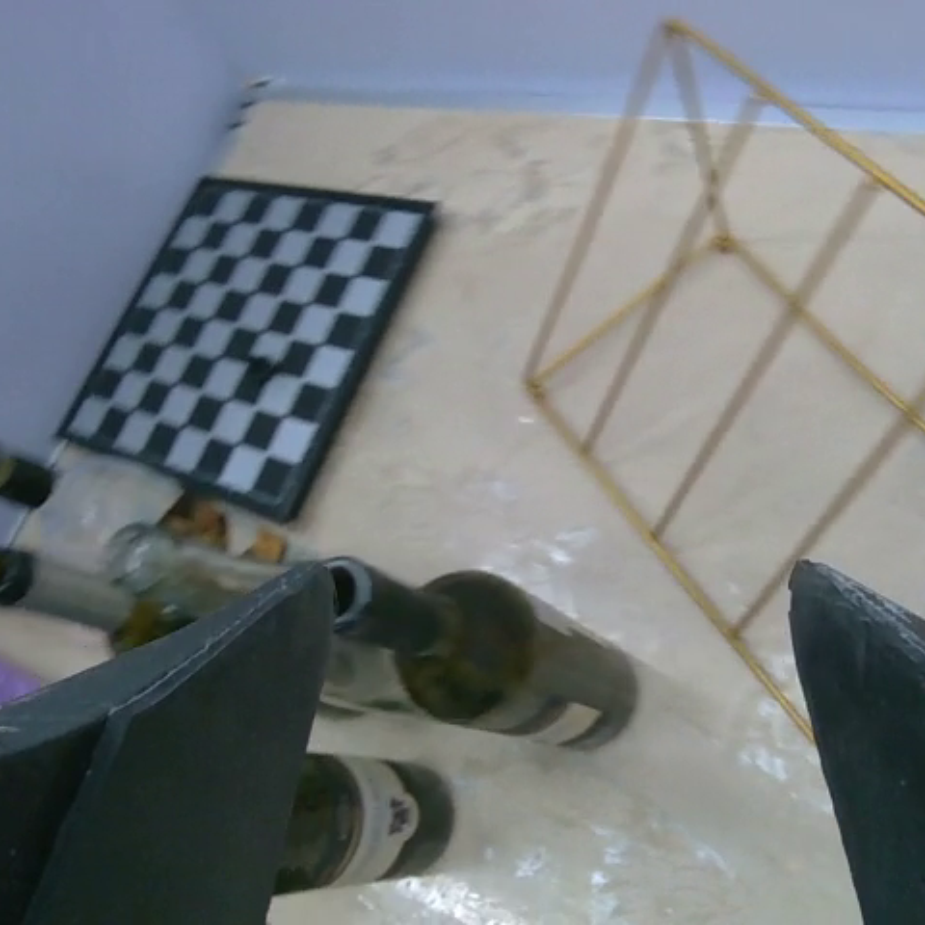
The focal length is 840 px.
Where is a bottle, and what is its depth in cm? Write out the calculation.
Location: (505, 673)
Edges: (462, 725), (494, 574)
Span in pixels = √((494 - 462)² + (725 - 574)²) = 154 px
True span ≈ 7.1 cm
Depth = focal length · true span / span in pixels = 840 · 7.1 / 154 = 38.7 cm
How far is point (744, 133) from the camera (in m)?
0.672
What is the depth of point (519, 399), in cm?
66.8
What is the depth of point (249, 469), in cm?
71.0
